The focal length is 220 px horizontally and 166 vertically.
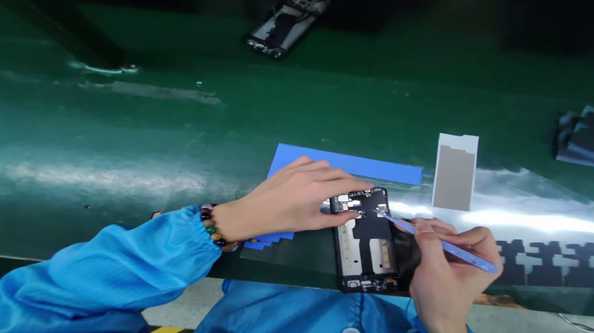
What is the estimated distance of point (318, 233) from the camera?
27.5 centimetres

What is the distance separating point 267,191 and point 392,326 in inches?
10.38

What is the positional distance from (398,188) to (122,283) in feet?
1.07

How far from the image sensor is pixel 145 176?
0.30m

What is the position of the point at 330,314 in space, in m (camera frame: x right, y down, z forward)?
(0.042, 0.247, 0.251)

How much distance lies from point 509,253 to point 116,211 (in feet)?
1.69

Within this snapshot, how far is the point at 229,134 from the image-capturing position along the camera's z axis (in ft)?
1.06

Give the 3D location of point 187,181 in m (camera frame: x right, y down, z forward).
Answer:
(-0.143, 0.028, 0.299)

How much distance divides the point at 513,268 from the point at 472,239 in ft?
0.49

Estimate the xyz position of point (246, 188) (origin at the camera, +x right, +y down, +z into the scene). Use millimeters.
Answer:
(-67, 40, 297)

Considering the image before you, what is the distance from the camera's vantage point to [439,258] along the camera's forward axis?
0.19 m

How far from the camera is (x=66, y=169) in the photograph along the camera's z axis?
1.011 feet

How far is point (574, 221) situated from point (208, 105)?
21.61 inches

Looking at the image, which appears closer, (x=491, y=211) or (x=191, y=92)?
(x=491, y=211)

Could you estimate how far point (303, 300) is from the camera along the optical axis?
274 mm

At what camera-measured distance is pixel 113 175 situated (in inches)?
12.02

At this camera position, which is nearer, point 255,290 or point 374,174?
point 374,174

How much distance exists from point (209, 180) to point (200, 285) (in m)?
0.96

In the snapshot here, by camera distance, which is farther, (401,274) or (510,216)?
(510,216)

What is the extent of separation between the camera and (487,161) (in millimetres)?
306

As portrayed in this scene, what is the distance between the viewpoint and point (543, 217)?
0.28 meters
